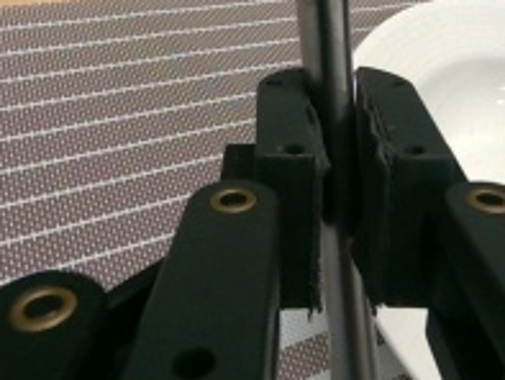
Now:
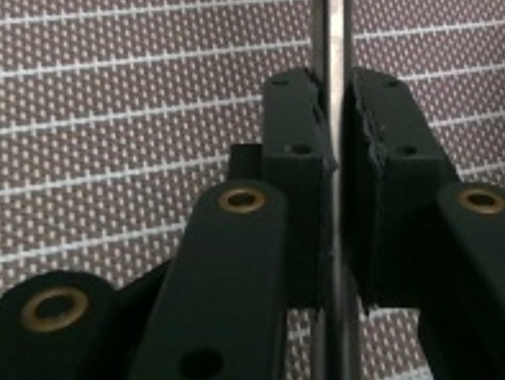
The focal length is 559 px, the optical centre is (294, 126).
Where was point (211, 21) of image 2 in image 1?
[116, 129]
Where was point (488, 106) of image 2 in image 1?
hidden
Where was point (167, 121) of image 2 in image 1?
[93, 192]
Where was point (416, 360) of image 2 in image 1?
hidden
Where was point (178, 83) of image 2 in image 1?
[98, 169]
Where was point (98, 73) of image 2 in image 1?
[46, 168]
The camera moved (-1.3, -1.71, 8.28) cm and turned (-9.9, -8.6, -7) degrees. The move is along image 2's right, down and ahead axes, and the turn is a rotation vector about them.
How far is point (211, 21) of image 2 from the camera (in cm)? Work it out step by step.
Match in image 1: (116, 129)
Lens distortion: small
Corrected for the turn = (116, 129) rotated by (9.9, 8.6, 7) degrees = (209, 17)
Disparity in y = 17 - 21 = -4 px, too small to triangulate
Depth by eye ≈ 13.2 cm
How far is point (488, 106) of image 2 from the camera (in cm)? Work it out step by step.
Match in image 1: hidden, so can't triangulate
Depth by eye ≈ 13.9 cm
